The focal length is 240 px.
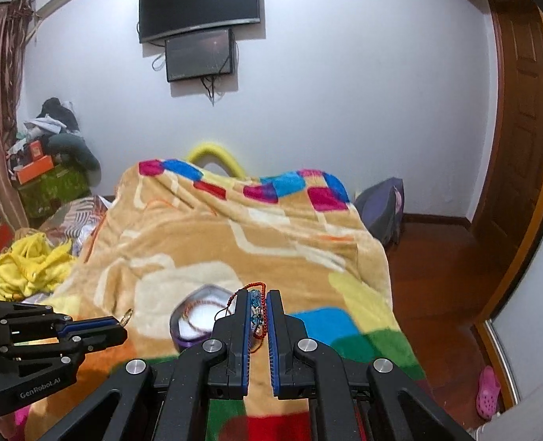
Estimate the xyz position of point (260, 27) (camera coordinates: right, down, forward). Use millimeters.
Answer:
(-36, -1099, 1066)

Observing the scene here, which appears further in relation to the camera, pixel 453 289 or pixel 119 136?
pixel 119 136

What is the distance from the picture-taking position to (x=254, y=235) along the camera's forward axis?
1.463ft

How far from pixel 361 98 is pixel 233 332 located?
1506mm

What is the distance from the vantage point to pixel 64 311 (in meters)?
0.232

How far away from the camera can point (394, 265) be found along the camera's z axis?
1.262 m

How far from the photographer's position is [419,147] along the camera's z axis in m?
1.371

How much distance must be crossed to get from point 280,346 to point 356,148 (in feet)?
4.982

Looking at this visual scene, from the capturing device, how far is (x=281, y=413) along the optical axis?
0.573ft

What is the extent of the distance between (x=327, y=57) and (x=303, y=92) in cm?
26.7

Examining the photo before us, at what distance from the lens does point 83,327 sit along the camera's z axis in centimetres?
13.7

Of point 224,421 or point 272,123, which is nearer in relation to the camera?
point 224,421

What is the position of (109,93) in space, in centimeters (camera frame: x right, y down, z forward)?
(-106.5, -89.0, 122.0)

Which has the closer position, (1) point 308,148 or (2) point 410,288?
(2) point 410,288

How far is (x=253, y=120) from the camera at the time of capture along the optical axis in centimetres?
135.6

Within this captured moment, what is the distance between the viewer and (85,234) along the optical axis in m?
0.633

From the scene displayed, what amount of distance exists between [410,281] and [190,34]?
5.968 feet
